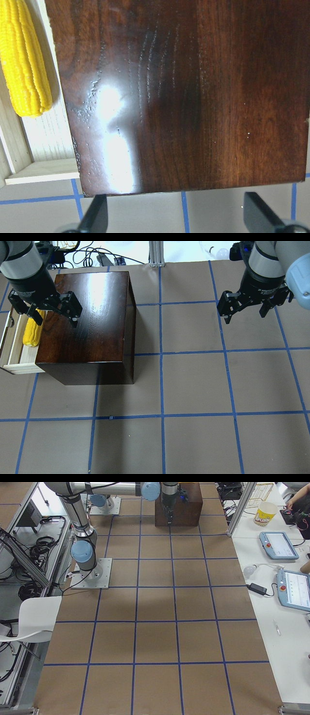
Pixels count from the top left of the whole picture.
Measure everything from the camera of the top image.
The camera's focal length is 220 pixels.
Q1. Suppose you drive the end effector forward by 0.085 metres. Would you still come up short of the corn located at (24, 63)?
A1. Yes

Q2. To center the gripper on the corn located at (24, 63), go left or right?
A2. Left

